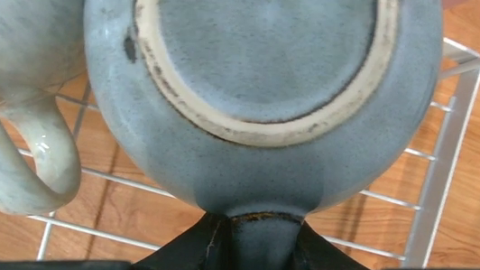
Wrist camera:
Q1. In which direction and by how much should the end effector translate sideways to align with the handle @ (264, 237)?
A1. 0.3 cm right

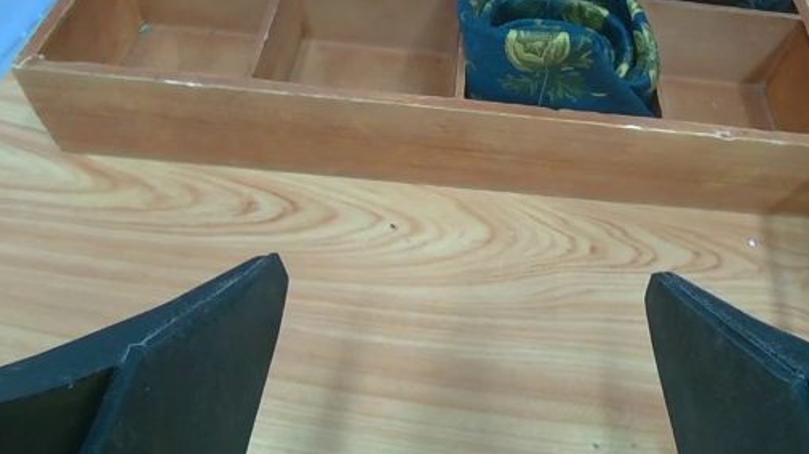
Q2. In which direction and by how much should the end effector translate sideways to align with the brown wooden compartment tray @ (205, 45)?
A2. 13.8 cm left

